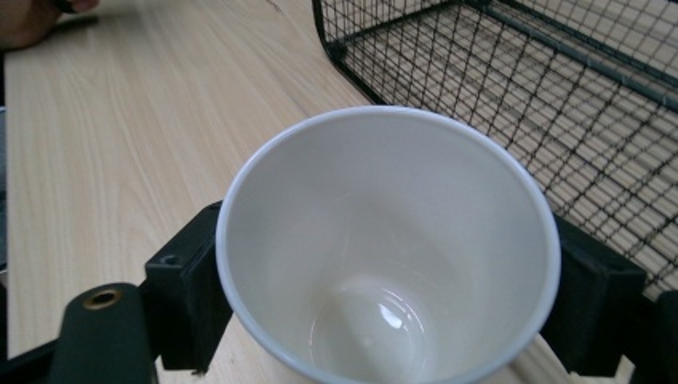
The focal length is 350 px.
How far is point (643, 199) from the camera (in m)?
0.208
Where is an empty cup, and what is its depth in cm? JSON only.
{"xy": [384, 240], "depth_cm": 10.8}
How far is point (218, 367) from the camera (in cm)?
16.3
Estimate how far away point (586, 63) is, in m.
0.124
